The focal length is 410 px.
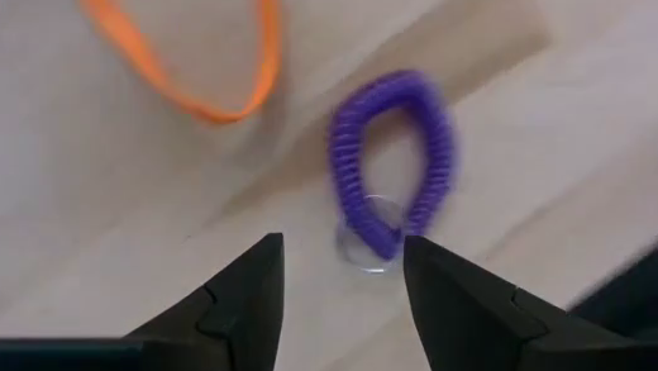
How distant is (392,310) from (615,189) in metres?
0.097

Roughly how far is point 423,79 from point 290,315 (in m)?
0.090

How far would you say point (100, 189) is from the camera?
112 millimetres

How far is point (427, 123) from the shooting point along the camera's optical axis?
0.127 meters

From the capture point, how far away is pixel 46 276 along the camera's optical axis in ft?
0.381

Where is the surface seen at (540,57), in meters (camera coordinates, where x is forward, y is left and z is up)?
(0.134, -0.067, 0.041)

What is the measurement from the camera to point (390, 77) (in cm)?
12.1

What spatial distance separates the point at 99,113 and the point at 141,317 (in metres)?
0.066

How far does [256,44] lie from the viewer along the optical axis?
0.359 feet

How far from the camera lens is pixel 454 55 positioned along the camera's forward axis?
12.6cm

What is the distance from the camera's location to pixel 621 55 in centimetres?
14.1

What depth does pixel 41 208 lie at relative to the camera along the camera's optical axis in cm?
10.9

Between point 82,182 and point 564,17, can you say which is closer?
point 82,182

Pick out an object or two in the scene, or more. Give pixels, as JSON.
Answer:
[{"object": "orange band", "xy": [195, 66]}, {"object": "purple coil band", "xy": [390, 160]}]

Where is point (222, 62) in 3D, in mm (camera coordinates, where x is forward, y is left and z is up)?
(109, 29, 33)

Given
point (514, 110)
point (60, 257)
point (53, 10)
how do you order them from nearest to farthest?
point (53, 10) < point (60, 257) < point (514, 110)

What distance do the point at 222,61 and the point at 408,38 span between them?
54mm

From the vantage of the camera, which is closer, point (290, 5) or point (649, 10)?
point (290, 5)
